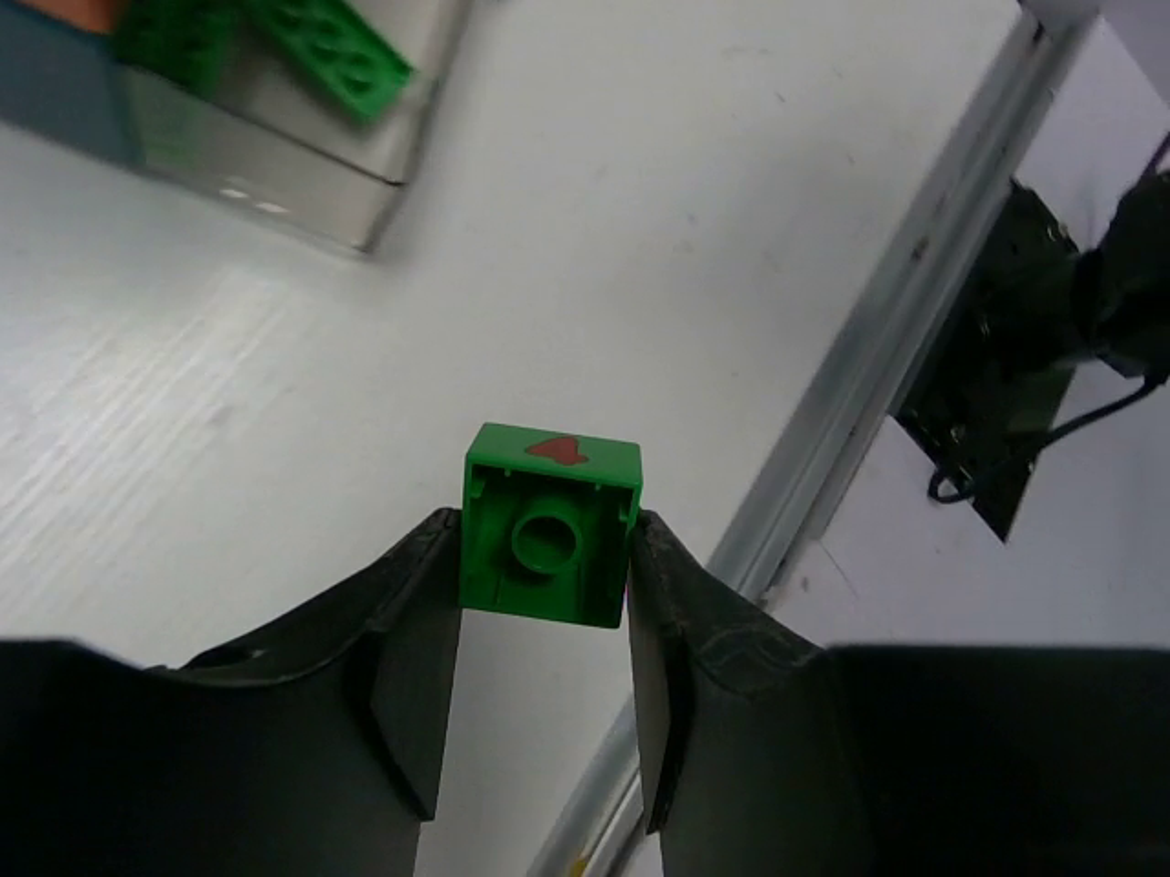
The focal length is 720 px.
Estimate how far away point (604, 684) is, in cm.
32.1
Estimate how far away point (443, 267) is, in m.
0.306
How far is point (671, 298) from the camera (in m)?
0.355
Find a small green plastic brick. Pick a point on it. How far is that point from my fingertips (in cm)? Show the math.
Where the fingertips would meet: at (545, 526), depth ≈ 14.9 cm
Small green plastic brick: at (553, 497), depth ≈ 13.4 cm
Forward = object depth − fingertip depth = 13.4 − 14.9 = -1.5 cm
Right of the fingertips ≈ 0.2 cm
Down from the fingertips ≈ -0.7 cm
Total distance = √(forward² + right² + down²) = √((-1.5)² + 0.2² + (-0.7)²) = 1.7 cm
